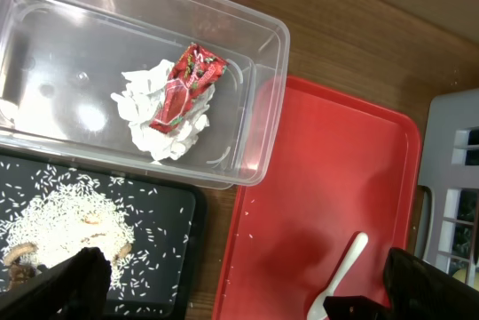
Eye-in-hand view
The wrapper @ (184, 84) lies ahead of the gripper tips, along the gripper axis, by 28 cm.
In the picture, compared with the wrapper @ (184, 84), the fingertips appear lower.
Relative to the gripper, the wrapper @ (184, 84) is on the left.
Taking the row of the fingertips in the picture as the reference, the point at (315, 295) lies below it.
